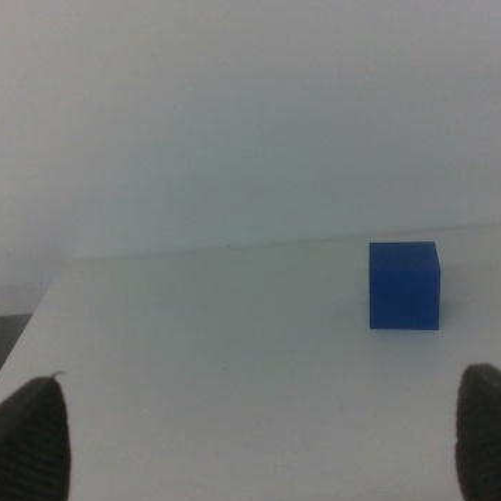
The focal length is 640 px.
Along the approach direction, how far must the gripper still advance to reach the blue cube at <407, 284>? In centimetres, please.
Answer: 32.7 centimetres.
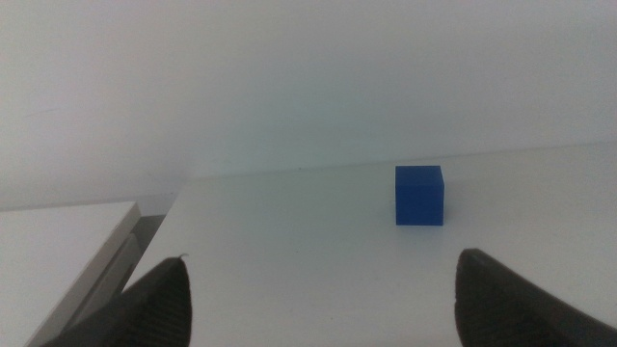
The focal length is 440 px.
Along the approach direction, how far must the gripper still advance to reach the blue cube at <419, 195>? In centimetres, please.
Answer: 32.8 centimetres.
